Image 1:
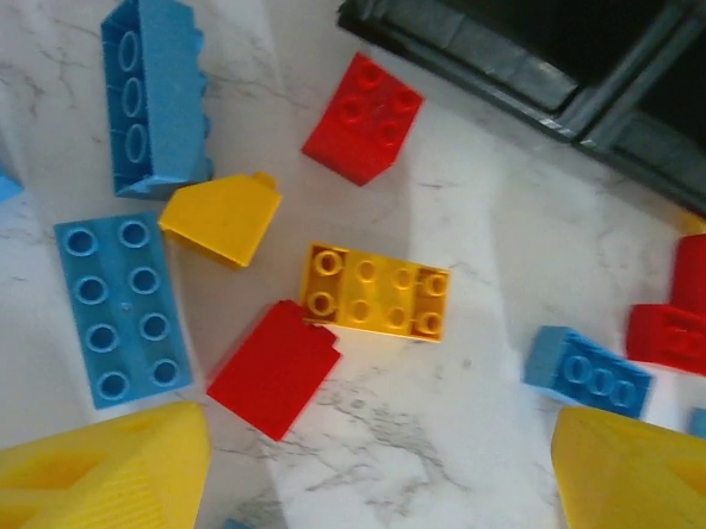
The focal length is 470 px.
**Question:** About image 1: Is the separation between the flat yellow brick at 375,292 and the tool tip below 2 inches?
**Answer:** Nope.

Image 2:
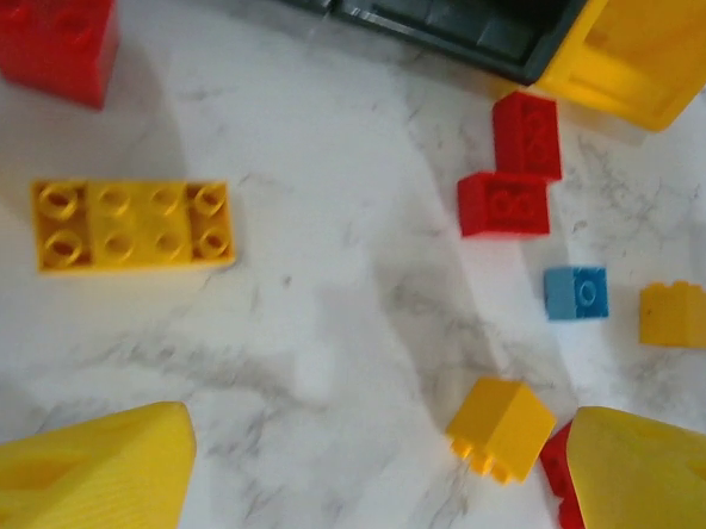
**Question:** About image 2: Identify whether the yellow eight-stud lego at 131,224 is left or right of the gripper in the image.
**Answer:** Left.

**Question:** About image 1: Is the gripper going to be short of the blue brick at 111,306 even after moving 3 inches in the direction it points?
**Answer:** Nope.

